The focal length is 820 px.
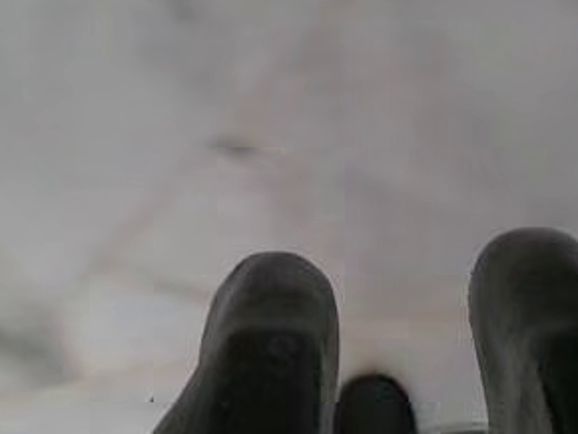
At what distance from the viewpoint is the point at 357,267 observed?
0.641m

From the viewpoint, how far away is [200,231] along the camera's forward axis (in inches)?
25.75

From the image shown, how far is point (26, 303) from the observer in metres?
0.663

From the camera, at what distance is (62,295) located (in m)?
0.660

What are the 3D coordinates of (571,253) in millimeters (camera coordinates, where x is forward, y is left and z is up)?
(118, -42, -6)

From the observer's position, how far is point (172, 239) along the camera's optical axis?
65.6 centimetres

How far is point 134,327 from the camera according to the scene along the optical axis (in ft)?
2.133

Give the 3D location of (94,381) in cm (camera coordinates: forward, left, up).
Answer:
(64.9, 15.2, -13.1)

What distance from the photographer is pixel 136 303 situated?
653mm

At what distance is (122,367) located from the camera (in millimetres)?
647

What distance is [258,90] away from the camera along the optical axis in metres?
0.670
